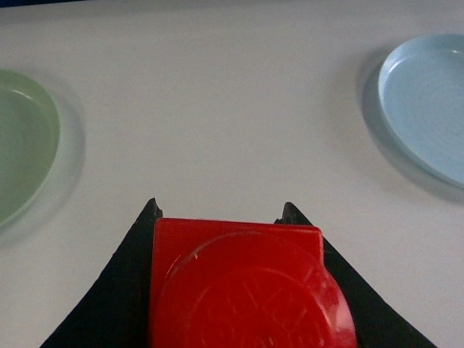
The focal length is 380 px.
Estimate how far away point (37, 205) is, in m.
0.336
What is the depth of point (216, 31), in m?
0.445
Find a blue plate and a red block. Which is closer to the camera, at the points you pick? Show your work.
Blue plate: at (436, 109), depth ~ 37.9 cm
Red block: at (245, 285), depth ~ 6.3 cm
Comparison: 6.3 < 37.9
Closer: red block
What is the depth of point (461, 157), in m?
0.353
